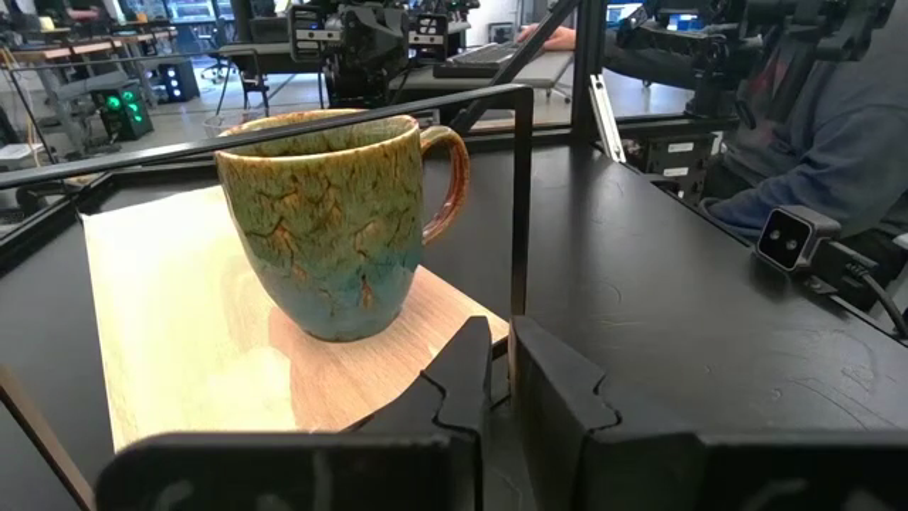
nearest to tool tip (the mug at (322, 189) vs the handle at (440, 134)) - the mug
